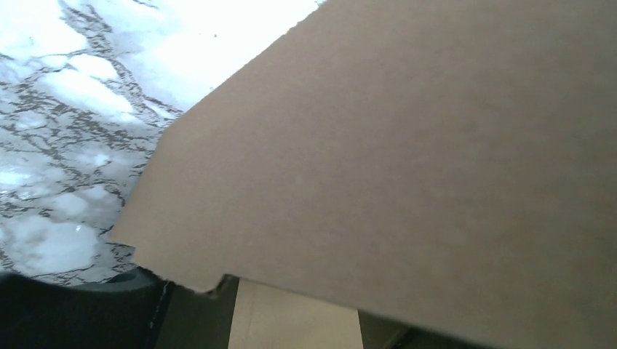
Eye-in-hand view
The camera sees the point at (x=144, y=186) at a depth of 136 millimetres.
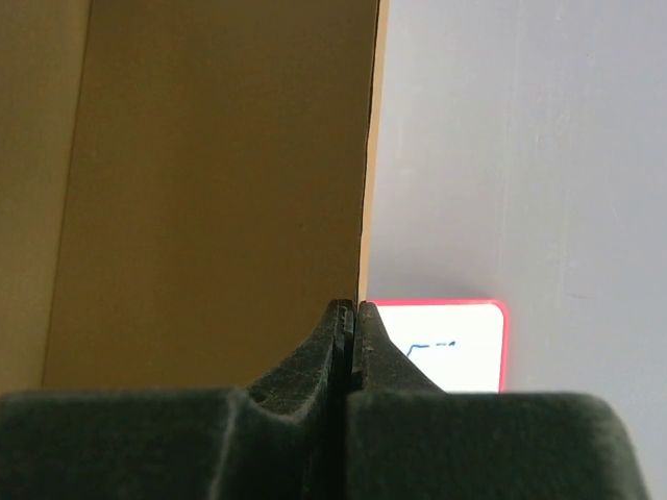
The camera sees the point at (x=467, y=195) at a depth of 513 millimetres.
